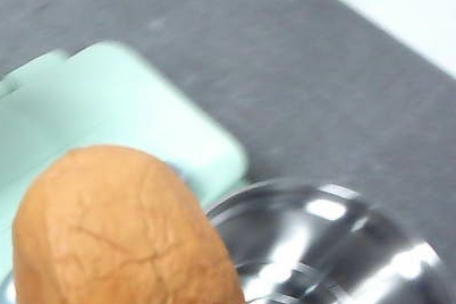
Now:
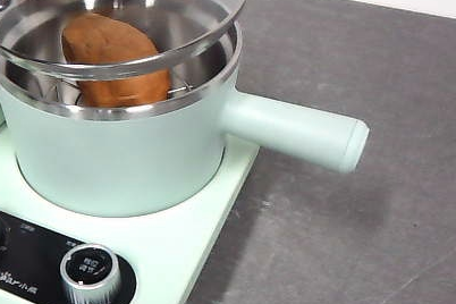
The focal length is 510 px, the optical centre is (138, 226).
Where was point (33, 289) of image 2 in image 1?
out of view
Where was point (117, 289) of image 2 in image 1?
out of view
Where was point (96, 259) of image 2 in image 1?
out of view
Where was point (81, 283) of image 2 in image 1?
out of view
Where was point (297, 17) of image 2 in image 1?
out of view
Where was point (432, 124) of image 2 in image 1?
out of view
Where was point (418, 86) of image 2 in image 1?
out of view
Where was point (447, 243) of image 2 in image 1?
out of view
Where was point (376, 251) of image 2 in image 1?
out of view
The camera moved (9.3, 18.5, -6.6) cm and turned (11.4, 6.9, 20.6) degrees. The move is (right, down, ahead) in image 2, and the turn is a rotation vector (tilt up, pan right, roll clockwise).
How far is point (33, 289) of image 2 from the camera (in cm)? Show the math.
Same point in image 1: out of view, so can't triangulate
Depth: about 30.0 cm
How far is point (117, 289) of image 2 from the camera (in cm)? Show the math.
Same point in image 1: out of view, so can't triangulate
Depth: about 29.4 cm
